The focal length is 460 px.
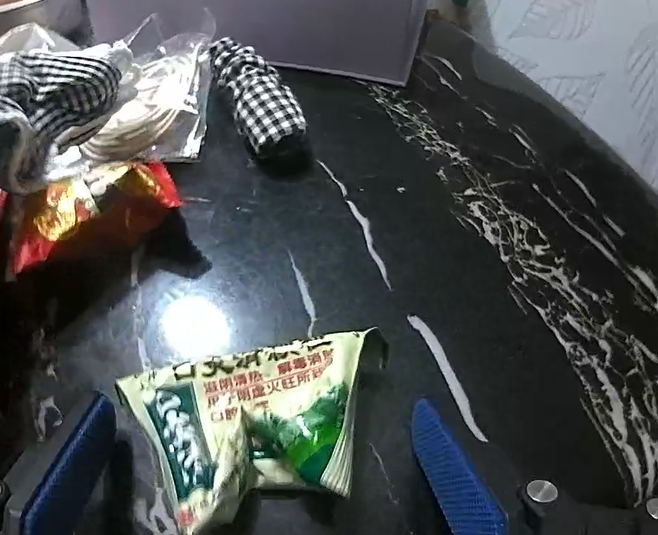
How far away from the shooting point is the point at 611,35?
398 mm

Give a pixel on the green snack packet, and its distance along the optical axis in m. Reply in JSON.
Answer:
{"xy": [251, 432], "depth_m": 0.105}

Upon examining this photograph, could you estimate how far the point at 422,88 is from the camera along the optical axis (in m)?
0.25

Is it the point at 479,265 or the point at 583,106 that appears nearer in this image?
the point at 479,265

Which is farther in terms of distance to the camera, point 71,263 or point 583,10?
point 583,10

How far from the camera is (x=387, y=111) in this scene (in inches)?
8.99

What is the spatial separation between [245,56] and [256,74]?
0.02 metres

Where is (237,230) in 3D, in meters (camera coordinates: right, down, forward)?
(-0.034, -0.014, 0.167)

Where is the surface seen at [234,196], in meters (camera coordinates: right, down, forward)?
(-0.038, -0.029, 0.179)

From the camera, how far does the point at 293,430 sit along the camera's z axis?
104 mm

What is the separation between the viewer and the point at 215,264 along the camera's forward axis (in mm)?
156

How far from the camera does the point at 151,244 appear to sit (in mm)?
161

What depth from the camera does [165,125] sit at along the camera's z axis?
181 millimetres

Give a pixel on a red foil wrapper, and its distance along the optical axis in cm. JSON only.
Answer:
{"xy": [97, 211], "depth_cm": 13.4}

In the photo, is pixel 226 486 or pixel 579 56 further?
pixel 579 56

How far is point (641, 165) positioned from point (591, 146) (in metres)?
0.25

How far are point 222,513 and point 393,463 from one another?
48 millimetres

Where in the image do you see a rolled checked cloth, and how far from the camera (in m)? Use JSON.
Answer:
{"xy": [262, 108], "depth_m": 0.186}

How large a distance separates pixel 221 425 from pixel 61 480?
4.2cm

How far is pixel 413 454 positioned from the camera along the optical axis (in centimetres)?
11.8

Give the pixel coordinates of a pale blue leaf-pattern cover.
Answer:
[635,12]
